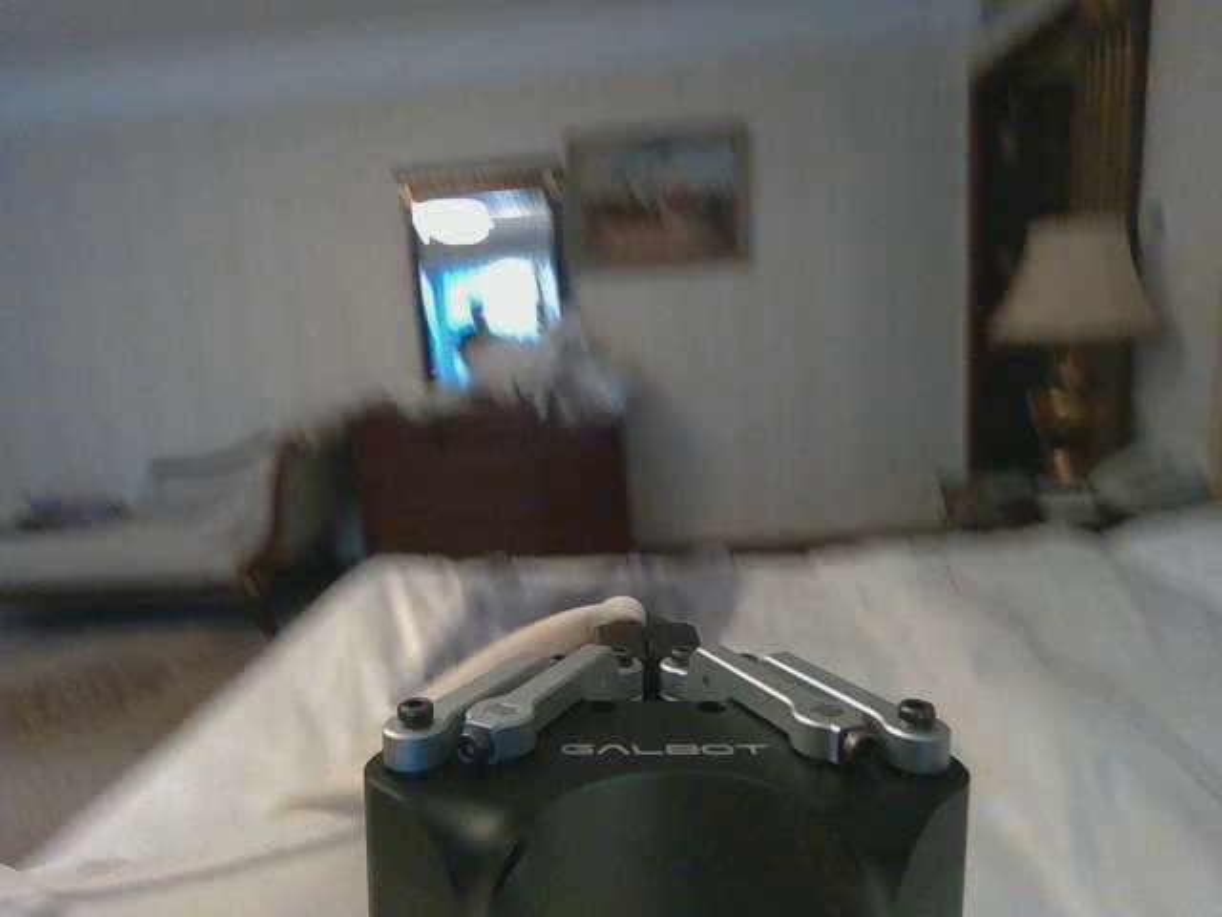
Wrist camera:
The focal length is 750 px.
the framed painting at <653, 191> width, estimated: 77 centimeters
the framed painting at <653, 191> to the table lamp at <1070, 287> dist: 187 centimeters
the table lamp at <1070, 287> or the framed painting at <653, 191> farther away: the framed painting
